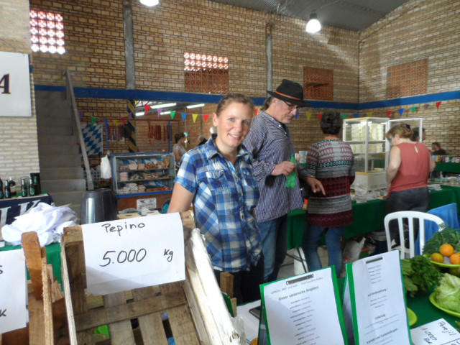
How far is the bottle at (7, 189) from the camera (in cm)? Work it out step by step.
Opposite edges: (7, 180), (7, 198)
Actual span: about 23.2 cm
Apparent span = 198 - 180 = 18 px
Focal length: about 320 px
Depth = focal length * actual span / apparent span = 320 * 23.2 / 18 = 412.4 cm
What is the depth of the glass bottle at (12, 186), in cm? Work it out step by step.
Opposite edges: (11, 176), (14, 195)
Actual span: about 26.0 cm
Apparent span = sqrt((14 - 11)^2 + (195 - 176)^2) = 19 px
Depth = focal length * actual span / apparent span = 320 * 26.0 / 19 = 437.9 cm
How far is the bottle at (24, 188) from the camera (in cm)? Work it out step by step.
Opposite edges: (23, 177), (25, 196)
Actual span: about 25.2 cm
Apparent span = sqrt((25 - 23)^2 + (196 - 177)^2) = 19 px
Depth = focal length * actual span / apparent span = 320 * 25.2 / 19 = 424.4 cm
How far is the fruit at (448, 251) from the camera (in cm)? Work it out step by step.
Opposite edges: (439, 249), (454, 249)
Actual span: about 8.7 cm
Apparent span = 454 - 439 = 15 px
Depth = focal length * actual span / apparent span = 320 * 8.7 / 15 = 185.6 cm
